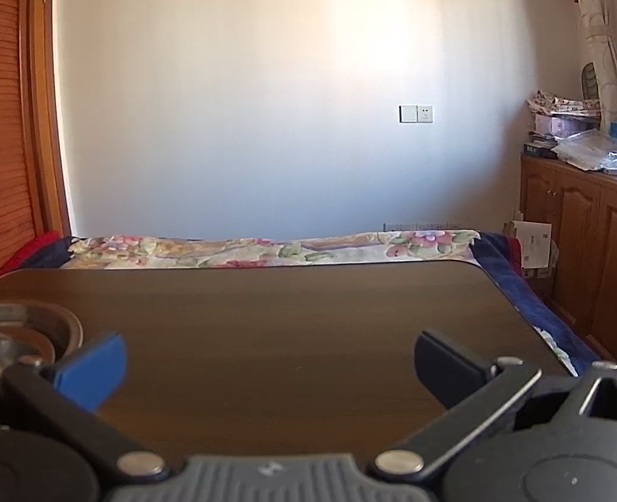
* **depth reading for the spot at column 466, row 284:** 0.5 m
* **dist the spot at column 466, row 284 to the spot at column 526, row 313:** 0.6 m
* **additional distance the spot at column 270, row 50 beyond the spot at column 470, row 440:** 1.9 m
* **depth at the spot at column 345, row 99:** 2.0 m
* **depth to the spot at column 437, row 248:** 1.4 m
